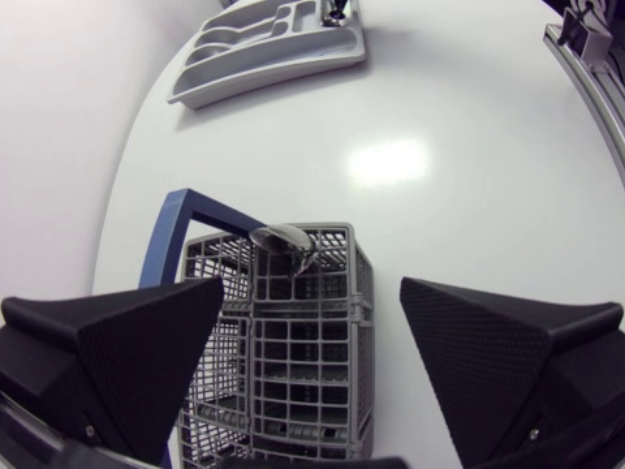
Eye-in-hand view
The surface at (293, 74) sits 0.419 metres from the camera.
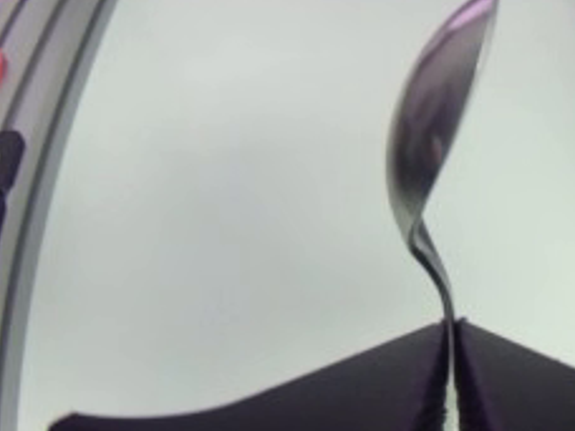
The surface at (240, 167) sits 0.318 metres from the camera.
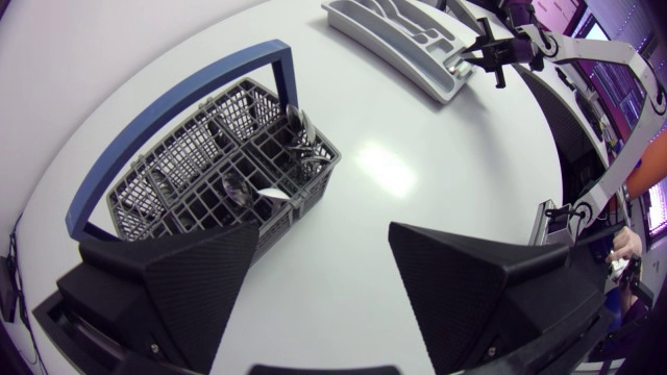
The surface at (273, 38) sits 0.460 metres from the camera.
